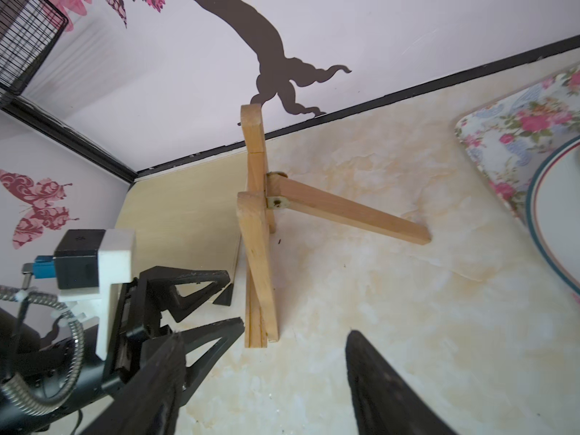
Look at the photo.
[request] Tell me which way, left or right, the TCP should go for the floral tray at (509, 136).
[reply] right
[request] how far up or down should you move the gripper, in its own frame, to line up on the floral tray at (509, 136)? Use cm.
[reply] up: 2.8 cm
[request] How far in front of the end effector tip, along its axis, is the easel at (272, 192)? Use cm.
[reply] 10.5 cm
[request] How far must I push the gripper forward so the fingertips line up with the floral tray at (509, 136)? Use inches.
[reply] 9.7 in
